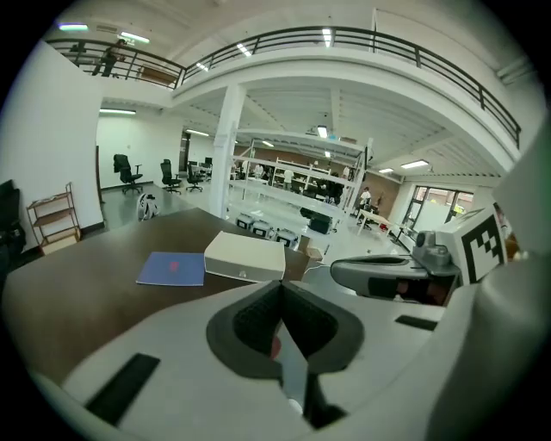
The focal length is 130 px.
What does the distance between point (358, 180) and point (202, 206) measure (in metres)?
3.70

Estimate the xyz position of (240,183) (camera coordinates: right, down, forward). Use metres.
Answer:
(-0.611, -0.555, 2.049)

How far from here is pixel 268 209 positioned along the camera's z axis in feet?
8.09

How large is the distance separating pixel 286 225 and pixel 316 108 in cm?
268.2

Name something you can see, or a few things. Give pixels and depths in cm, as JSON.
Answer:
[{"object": "small knob", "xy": [241, 274], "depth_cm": 37.3}]

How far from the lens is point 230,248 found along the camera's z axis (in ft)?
1.31

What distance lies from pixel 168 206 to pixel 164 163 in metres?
2.02

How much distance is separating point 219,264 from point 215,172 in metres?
2.12

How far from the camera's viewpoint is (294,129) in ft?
13.40

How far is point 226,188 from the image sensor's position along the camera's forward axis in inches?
87.62

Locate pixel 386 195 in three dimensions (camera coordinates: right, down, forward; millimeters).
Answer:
(5023, -1043, 4944)

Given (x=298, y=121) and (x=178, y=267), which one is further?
(x=298, y=121)

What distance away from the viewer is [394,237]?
15.415 feet

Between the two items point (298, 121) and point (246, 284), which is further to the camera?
point (298, 121)

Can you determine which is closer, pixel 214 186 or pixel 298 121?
pixel 214 186

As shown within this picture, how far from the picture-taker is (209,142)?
214.85 inches

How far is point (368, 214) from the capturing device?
3.92 metres

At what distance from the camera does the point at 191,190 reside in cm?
439.6
